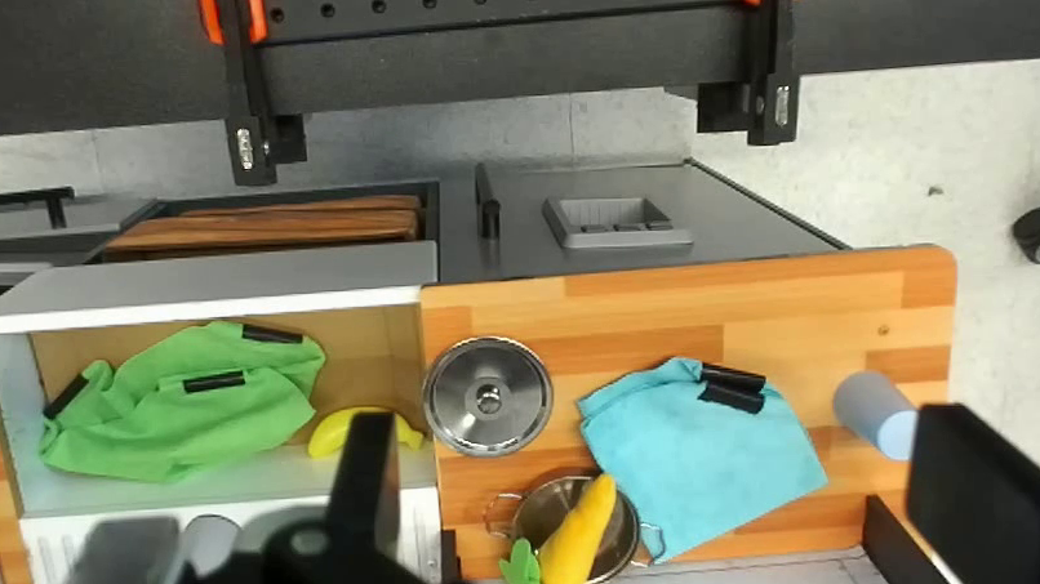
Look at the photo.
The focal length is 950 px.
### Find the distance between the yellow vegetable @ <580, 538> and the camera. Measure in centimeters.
The depth is 72.1 cm.

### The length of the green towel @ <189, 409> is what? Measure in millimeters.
My estimate is 253 mm.

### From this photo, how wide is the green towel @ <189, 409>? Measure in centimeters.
It measures about 11.6 cm.

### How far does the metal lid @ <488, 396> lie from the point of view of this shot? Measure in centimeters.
Maybe 73.7 cm.

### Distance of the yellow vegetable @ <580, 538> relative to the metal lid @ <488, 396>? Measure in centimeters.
That's roughly 12.9 cm.

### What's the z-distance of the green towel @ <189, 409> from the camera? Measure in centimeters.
80.7 cm from the camera.

